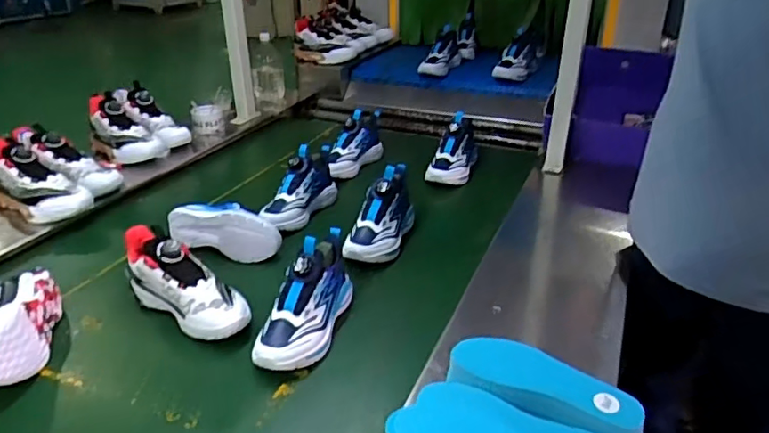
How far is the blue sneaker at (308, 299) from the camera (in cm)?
83.1
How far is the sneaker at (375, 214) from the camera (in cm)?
104.4
